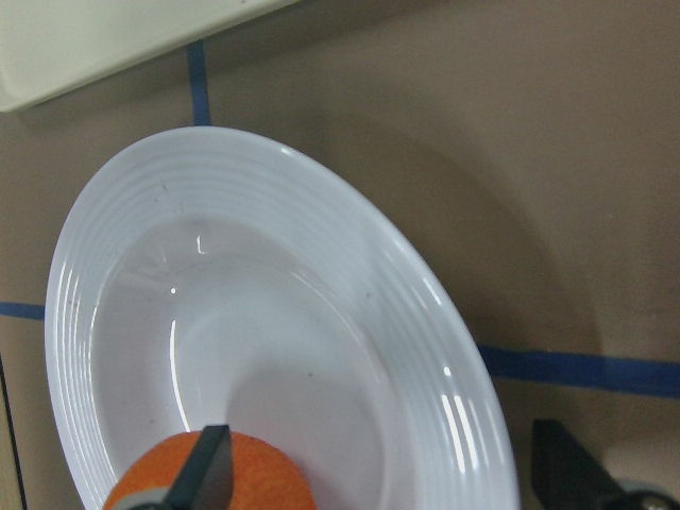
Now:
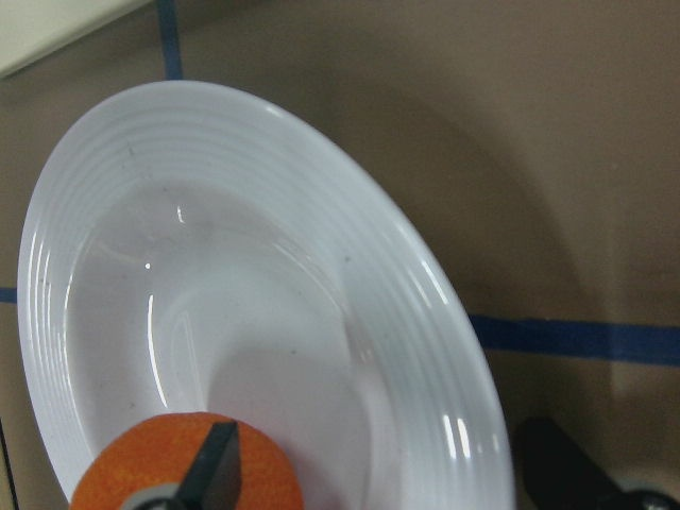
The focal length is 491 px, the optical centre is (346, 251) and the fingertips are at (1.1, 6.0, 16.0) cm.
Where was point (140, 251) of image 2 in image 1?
[165, 276]
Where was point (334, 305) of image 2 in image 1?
[350, 331]
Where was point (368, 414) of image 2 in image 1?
[381, 433]
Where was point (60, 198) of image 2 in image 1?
[92, 226]
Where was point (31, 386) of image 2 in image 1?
[54, 402]
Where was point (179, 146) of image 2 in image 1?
[210, 185]
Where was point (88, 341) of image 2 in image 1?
[112, 360]
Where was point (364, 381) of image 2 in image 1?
[378, 402]
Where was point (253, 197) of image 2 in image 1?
[277, 232]
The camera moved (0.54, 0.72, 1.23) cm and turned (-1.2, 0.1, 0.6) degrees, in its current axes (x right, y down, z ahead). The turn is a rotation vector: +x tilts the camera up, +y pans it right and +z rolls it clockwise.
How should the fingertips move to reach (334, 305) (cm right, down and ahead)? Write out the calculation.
Match in image 1: (350, 331)
Lens distortion: small
Corrected for the turn = (350, 331) rotated by (1.2, -0.1, -0.6) degrees = (350, 320)
Parallax in x = 350 - 334 = 16 px
Pixels from centre = 350 - 346 = 4 px
Depth = (focal length * move right - pixels from centre * move ahead) / parallax = (491 * 0.54 - 4 * 1.23) / 16 = (265.14 - 4.92) / 16 = 260.22 / 16 = 16.3 cm
Right of the camera = (x - centre x) * depth / focal length = (334 - 346) * 16.3 / 491 = -0.4 cm
Down from the camera = (y - centre y) * depth / focal length = (305 - 251) * 16.3 / 491 = 1.8 cm
Offset = (right, down, depth) - fingertips = (-0.4, 1.8, 16.3) - (1.1, 6.0, 16.0) = (-1.5, -4.2, 0.3) cm
If I closed now, would that point be between the fingertips? no
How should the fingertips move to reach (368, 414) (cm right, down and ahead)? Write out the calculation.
Match in image 1: (381, 433)
Lens distortion: small
Corrected for the turn = (381, 433) rotated by (1.2, -0.1, -0.6) degrees = (382, 421)
Parallax in x = 382 - 368 = 14 px
Pixels from centre = 382 - 346 = 36 px
Depth = (focal length * move right - pixels from centre * move ahead) / parallax = (491 * 0.54 - 36 * 1.23) / 14 = (265.14 - 44.28) / 14 = 220.86 / 14 = 15.8 cm
Right of the camera = (x - centre x) * depth / focal length = (368 - 346) * 15.8 / 491 = 0.7 cm
Down from the camera = (y - centre y) * depth / focal length = (414 - 251) * 15.8 / 491 = 5.2 cm
Offset = (right, down, depth) - fingertips = (0.7, 5.2, 15.8) - (1.1, 6.0, 16.0) = (-0.4, -0.8, -0.2) cm
If I closed now, would that point be between the fingertips? yes
